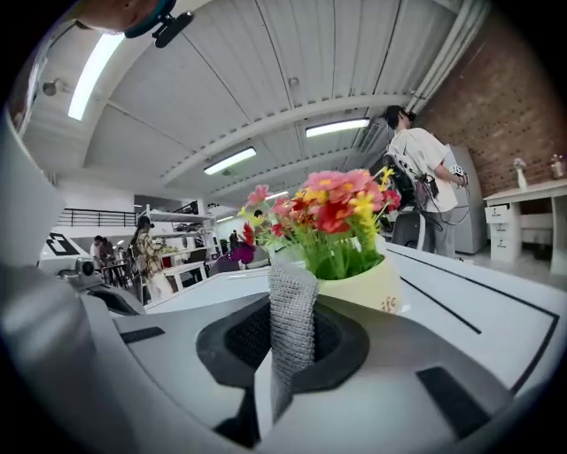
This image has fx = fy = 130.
Operator: Give me the range from the camera to point <255, 131>.
Robot: about 2.05 m
Operator: Point <321, 118> vs point <208, 232>, which is nearer the lens?
Robot: point <321, 118>
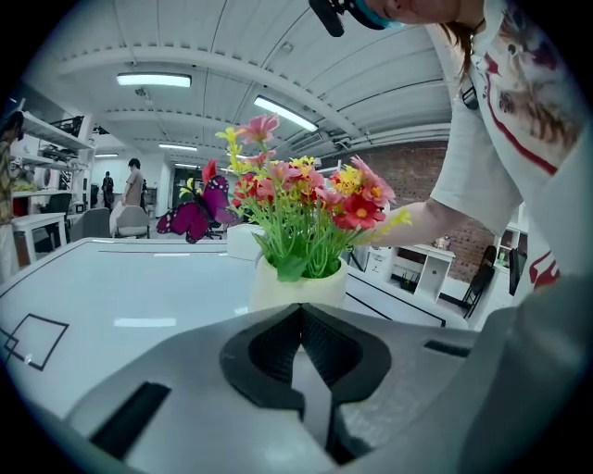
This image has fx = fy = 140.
Operator: Give me the range from the camera to the cream flower pot located at <297, 285>.
Robot: about 0.11 m
Operator: Point <334, 115> vs point <307, 141>, which is nearer the lens?
Robot: point <334, 115>
